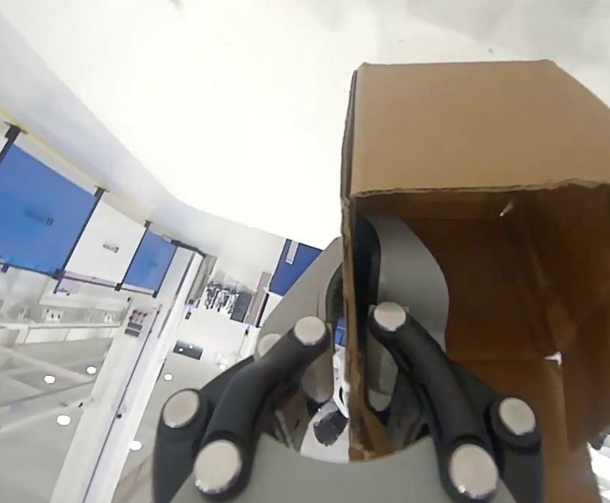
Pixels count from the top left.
Operator: What margin of depth does the spot at (27, 371) have over the spot at (107, 149)?
Robot: 1.13 m
Operator: Camera-wise, the spot at (1, 416) or the spot at (75, 136), which is closer?
Robot: The spot at (75, 136)
Operator: So is the spot at (203, 358) further from the camera than 7.3 m, would you say? Write 1 for yes and 0 for no.
Robot: 0
Operator: Which of the spot at (20, 363) or the spot at (72, 367) is the shorter distance from the camera?
Robot: The spot at (20, 363)
Operator: How far off is the spot at (27, 371) from the spot at (75, 136)?
Robot: 2.97 m
